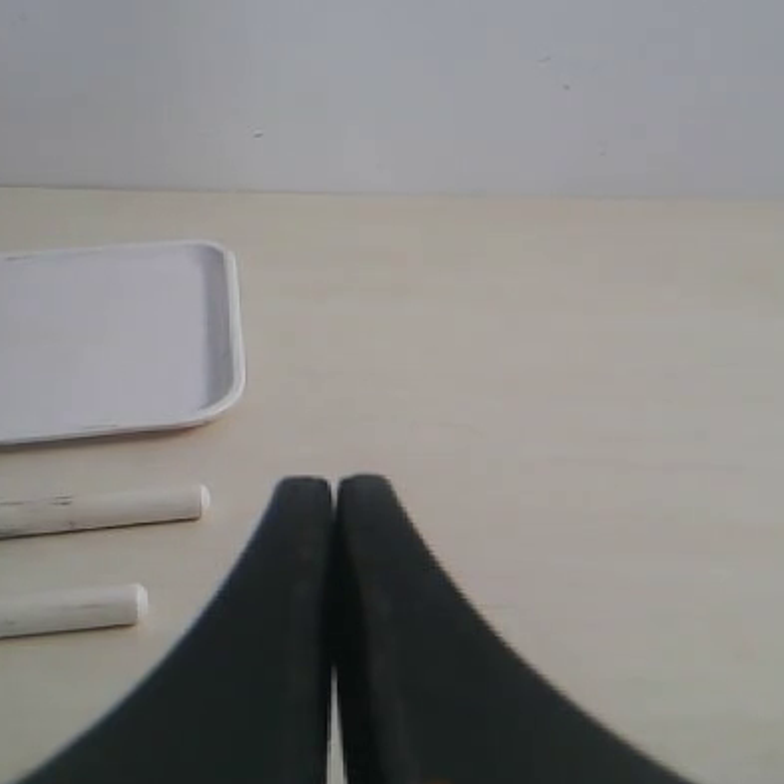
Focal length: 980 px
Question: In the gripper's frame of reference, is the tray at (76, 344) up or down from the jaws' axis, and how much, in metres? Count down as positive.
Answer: 0.149

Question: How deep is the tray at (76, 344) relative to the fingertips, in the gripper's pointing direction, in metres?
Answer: 0.393

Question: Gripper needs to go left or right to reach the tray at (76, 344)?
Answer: left

